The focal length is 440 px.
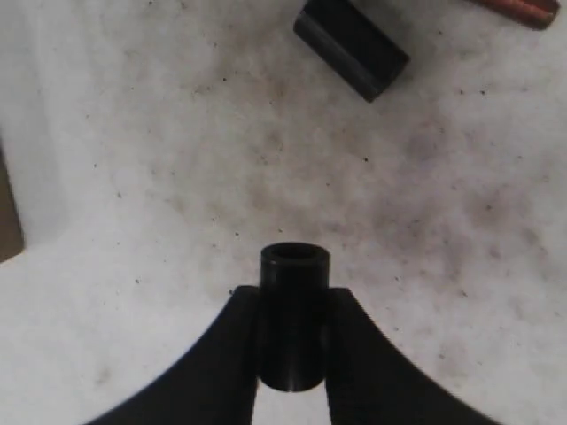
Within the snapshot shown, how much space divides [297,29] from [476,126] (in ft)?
0.205

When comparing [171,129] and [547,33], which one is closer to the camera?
[547,33]

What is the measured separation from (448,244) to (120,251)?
0.131 meters

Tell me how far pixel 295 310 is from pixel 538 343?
96 millimetres

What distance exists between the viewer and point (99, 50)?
167 mm

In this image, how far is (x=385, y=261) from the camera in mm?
155

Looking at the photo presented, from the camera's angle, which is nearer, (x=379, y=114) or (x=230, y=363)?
(x=230, y=363)

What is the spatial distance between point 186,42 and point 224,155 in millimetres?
42

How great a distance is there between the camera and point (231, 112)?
158 millimetres

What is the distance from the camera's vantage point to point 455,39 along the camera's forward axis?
0.434 feet

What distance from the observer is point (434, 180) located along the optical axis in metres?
0.143

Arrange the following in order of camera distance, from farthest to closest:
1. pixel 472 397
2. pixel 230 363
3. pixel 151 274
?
pixel 151 274
pixel 472 397
pixel 230 363

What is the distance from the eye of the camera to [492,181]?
13.9cm

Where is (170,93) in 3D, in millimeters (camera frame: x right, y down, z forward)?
(-42, -37, 163)

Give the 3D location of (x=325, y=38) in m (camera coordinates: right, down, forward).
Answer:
(0.012, -0.045, 0.128)

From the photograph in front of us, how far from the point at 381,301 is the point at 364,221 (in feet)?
0.100

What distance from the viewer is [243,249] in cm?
17.0

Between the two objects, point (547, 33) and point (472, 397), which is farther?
point (472, 397)

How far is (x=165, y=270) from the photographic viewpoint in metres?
0.182

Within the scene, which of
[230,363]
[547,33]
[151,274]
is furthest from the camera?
[151,274]

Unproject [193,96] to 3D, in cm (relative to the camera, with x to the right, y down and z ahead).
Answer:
(-3.3, -3.6, 16.0)

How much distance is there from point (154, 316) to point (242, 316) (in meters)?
0.109

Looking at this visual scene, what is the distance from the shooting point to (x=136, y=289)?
0.189 metres
